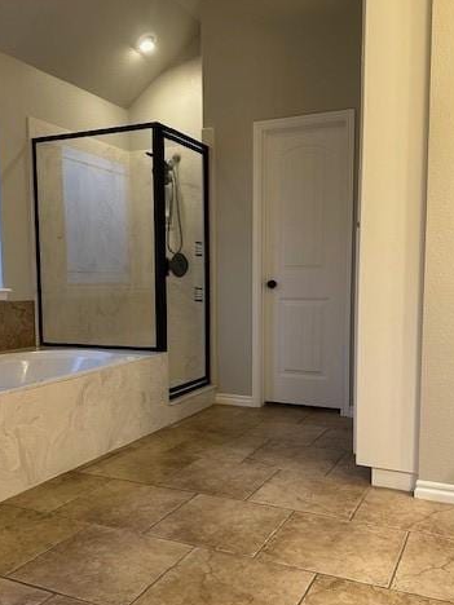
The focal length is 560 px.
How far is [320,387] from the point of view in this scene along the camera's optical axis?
3.90m

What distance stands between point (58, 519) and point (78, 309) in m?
1.94

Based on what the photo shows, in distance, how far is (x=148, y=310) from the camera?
3612mm

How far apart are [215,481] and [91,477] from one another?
0.59m

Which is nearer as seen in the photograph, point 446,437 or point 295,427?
point 446,437

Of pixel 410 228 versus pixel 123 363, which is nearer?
pixel 410 228

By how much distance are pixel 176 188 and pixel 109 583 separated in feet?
8.47

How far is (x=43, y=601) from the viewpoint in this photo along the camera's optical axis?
62.3 inches

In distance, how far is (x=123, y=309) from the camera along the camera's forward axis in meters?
3.80

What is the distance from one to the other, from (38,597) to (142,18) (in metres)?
3.78

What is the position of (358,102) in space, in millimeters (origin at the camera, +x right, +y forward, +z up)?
(840, 3629, 1270)

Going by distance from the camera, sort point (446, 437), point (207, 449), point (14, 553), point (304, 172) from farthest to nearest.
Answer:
point (304, 172), point (207, 449), point (446, 437), point (14, 553)

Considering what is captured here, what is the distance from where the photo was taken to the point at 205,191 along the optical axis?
4.03 m

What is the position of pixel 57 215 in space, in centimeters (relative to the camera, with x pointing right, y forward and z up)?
(-116, 385, 59)

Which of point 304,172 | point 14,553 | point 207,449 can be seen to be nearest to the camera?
point 14,553

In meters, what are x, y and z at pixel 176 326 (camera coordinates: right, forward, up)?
(-0.34, 3.71, -0.16)

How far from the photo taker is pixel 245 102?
3.94 meters

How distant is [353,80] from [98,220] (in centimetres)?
192

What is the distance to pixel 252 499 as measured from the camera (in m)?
2.33

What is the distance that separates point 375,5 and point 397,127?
20.1 inches

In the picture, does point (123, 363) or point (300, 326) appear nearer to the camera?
point (123, 363)

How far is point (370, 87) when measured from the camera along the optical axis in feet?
7.91

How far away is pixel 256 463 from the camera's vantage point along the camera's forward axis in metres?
2.80
